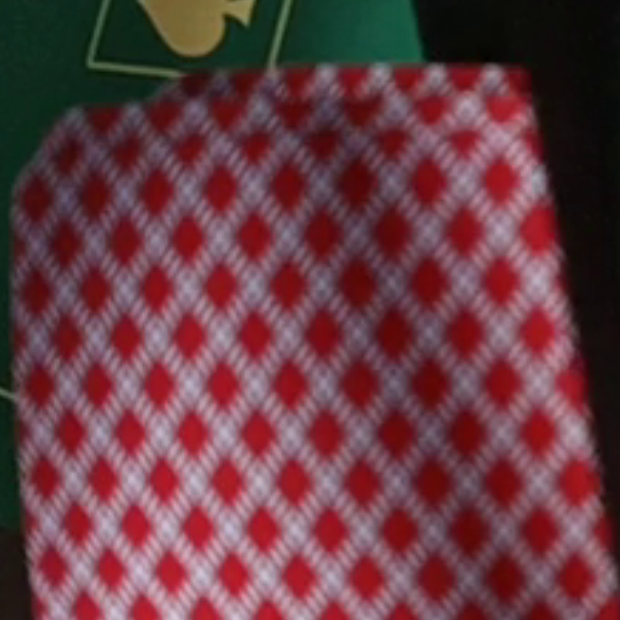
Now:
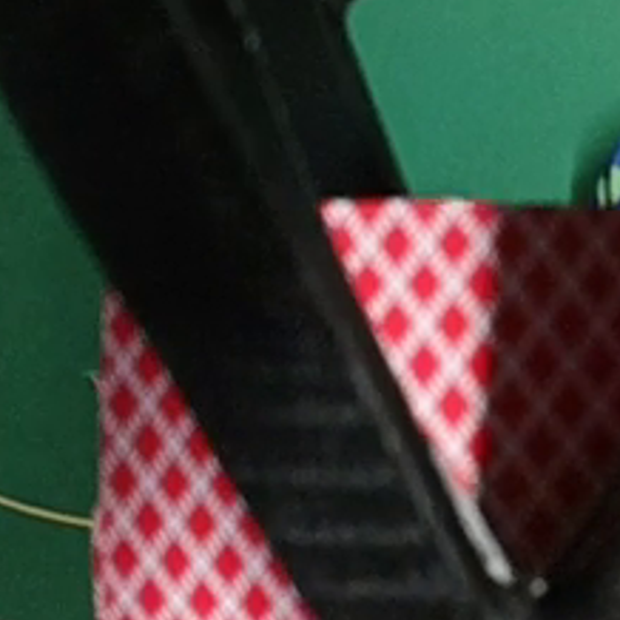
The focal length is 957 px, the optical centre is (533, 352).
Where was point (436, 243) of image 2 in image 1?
moved
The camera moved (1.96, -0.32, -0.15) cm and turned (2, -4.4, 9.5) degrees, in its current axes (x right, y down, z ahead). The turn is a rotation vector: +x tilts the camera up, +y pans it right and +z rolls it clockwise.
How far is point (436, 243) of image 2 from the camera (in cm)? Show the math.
In image 1: it moved, so can't triangulate
Estimated depth ≈ 6.5 cm
